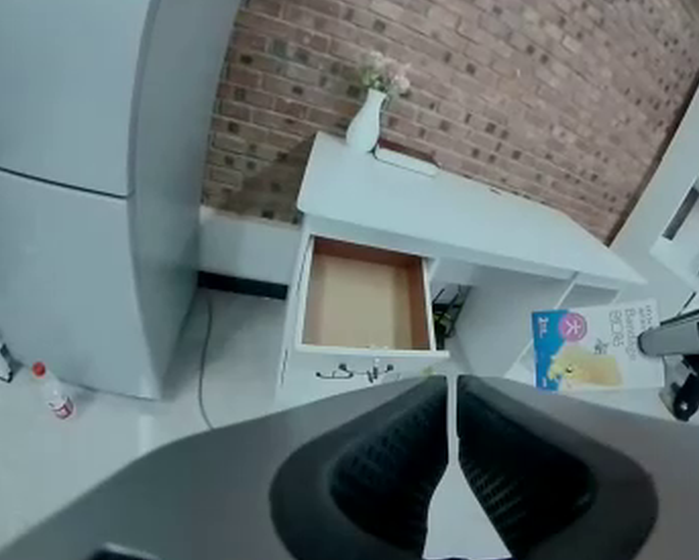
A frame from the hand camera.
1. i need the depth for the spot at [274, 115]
It's about 108.2 cm away.
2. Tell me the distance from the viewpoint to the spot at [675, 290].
Somewhere near 114.2 cm.
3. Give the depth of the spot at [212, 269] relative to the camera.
Roughly 141.7 cm.
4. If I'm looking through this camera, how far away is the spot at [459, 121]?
Looks like 111.0 cm.
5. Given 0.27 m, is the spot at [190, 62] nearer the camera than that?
No.
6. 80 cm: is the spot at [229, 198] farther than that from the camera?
Yes.
